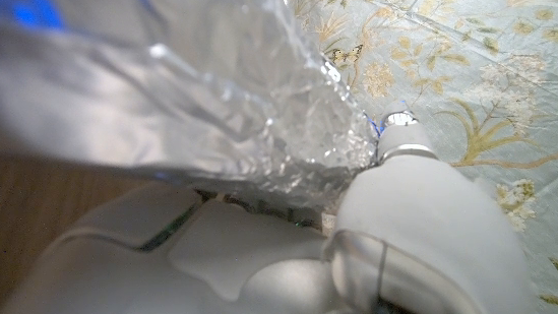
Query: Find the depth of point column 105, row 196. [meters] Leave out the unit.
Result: 0.177
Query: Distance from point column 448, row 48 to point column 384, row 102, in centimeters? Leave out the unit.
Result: 16.6
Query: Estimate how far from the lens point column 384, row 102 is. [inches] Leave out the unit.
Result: 20.3
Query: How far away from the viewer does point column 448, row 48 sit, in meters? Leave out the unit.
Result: 0.480
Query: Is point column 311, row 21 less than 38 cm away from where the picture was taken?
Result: Nope.
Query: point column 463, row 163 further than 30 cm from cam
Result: Yep.
